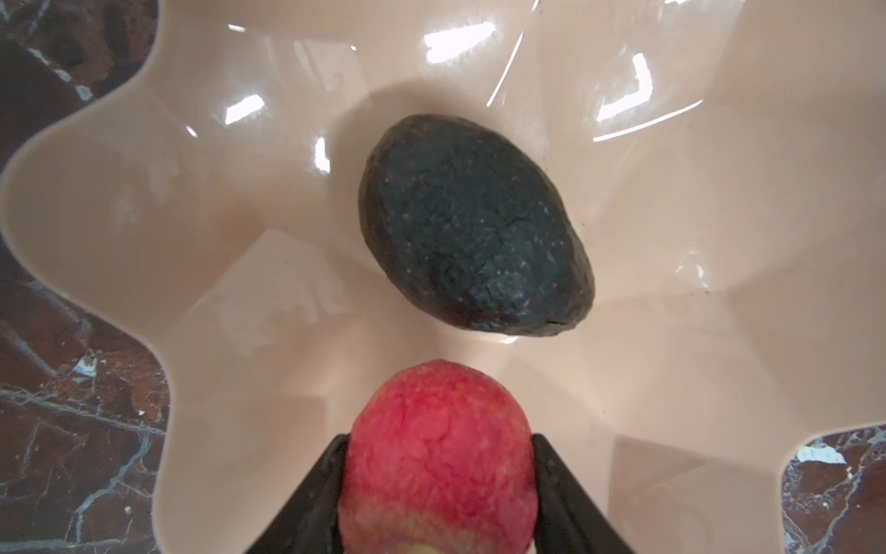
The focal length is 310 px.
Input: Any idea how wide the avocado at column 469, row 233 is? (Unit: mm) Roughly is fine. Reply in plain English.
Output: The true width of the avocado at column 469, row 233 is 53 millimetres.
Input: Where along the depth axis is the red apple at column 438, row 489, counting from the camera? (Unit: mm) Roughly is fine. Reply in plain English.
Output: The depth of the red apple at column 438, row 489 is 70 millimetres.
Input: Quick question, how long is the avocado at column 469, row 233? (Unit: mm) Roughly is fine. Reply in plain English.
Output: The longest side of the avocado at column 469, row 233 is approximately 84 millimetres.
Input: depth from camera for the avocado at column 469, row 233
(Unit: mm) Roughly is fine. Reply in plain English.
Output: Relative to the camera, the avocado at column 469, row 233 sits at a depth of 85 millimetres.
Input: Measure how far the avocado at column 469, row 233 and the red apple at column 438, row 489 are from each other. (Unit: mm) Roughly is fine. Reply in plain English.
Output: The avocado at column 469, row 233 and the red apple at column 438, row 489 are 58 millimetres apart.
